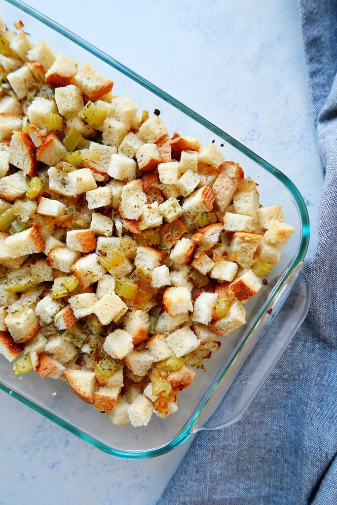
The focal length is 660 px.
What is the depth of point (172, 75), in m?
0.572
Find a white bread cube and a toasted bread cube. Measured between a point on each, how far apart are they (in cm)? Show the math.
White bread cube: at (230, 320), depth ≈ 49.4 cm
Toasted bread cube: at (92, 82), depth ≈ 49.6 cm
Offset in the image plane ≈ 20.7 cm
Depth offset = 49.6 − 49.4 = 0.2 cm
Total distance = √(offset in the image plane² + depth offset²) = √(20.7² + 0.2²) = 20.7 cm
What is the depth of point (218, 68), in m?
0.574
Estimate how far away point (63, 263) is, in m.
0.491
